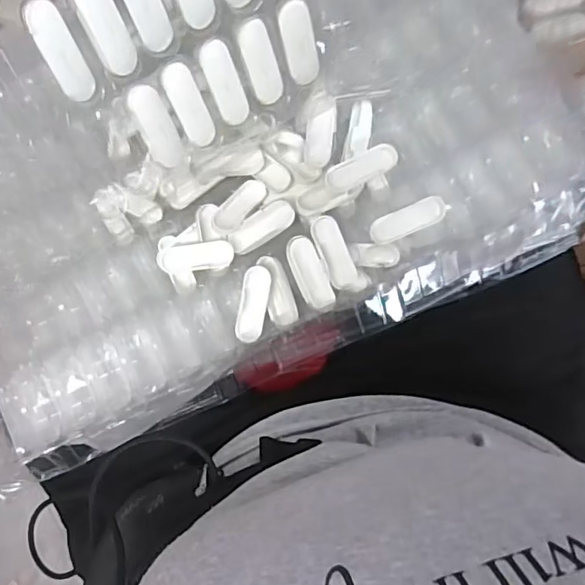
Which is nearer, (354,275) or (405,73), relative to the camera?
(354,275)

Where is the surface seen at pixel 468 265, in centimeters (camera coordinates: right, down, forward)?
(13.9, -2.0, 48.1)

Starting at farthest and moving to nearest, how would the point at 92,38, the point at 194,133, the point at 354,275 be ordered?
the point at 354,275, the point at 194,133, the point at 92,38

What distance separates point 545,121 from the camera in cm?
53.4

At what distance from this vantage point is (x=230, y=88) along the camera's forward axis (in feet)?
1.357

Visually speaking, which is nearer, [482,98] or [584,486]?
[584,486]

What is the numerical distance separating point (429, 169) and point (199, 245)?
22.4cm

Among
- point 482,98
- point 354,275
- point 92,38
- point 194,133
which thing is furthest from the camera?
point 482,98

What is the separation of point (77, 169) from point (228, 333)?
0.230m

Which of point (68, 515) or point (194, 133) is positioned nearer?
point (194, 133)

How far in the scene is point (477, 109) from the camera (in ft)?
1.763

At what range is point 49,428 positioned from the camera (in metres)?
0.442

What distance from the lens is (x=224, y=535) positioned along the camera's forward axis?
26.6 centimetres

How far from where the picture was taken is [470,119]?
1.760 ft

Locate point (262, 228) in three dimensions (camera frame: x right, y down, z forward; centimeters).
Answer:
(-3.1, -5.5, 48.3)

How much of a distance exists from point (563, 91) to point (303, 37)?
25.6cm

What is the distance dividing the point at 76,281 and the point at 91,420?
13.6 centimetres

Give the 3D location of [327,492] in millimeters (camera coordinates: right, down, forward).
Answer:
(16, 108, 288)

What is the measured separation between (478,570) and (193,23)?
14.28 inches

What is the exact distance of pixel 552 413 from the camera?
1.695 feet

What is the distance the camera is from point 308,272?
481 millimetres

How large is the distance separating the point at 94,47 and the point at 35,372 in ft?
0.907

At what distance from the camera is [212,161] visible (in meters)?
0.486
